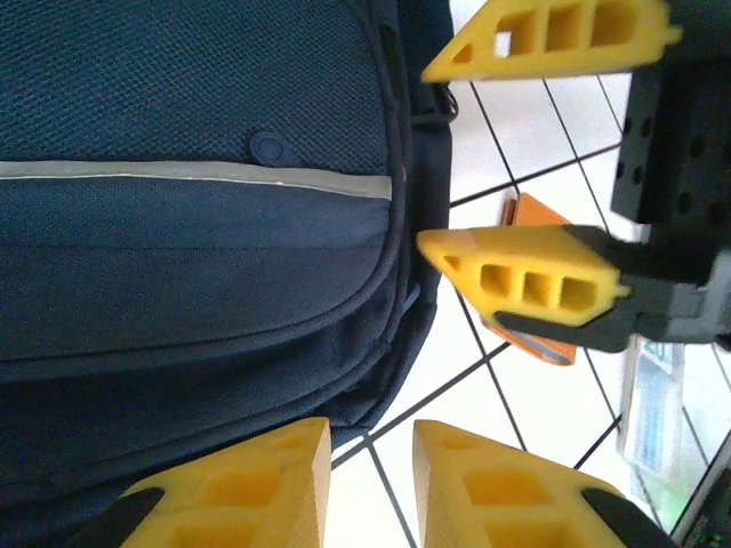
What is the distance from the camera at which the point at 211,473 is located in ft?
0.223

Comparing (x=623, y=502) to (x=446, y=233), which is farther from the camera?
(x=446, y=233)

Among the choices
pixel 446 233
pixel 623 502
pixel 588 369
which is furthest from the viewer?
pixel 588 369

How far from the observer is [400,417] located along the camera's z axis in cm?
24.6

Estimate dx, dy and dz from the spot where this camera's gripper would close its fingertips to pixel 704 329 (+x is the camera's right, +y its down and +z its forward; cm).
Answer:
(9.5, -1.9, 3.3)

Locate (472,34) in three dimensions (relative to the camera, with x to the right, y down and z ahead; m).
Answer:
(0.030, -0.067, 0.125)

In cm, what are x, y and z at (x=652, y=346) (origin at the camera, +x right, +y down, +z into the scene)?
(24.2, 5.9, 37.5)

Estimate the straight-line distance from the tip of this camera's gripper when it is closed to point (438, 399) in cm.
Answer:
17.8

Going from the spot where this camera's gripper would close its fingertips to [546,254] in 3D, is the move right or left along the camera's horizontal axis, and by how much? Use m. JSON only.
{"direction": "right", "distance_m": 0.057}

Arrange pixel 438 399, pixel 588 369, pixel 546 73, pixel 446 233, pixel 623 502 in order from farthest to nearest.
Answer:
pixel 588 369
pixel 438 399
pixel 446 233
pixel 546 73
pixel 623 502

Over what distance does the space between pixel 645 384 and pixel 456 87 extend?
280 mm

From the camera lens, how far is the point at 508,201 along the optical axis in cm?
33.6

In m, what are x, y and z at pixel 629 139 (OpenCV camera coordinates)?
(0.097, -0.050, 0.162)

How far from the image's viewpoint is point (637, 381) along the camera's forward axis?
35.8cm

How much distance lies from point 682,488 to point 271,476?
43.7 cm

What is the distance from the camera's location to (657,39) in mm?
108

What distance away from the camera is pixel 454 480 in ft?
0.219

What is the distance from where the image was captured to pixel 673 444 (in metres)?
0.376

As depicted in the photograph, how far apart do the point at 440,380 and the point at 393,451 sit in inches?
2.00

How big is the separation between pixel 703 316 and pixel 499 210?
21.2 cm

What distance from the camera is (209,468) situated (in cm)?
6.9

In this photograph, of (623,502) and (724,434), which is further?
(724,434)

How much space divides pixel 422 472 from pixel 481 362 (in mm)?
219

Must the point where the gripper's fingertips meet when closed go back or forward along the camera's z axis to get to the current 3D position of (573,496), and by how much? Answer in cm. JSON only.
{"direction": "back", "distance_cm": 3.1}

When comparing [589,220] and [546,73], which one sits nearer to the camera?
[546,73]

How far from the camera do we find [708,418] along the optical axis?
42.1 cm

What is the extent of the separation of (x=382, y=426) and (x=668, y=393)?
287 mm
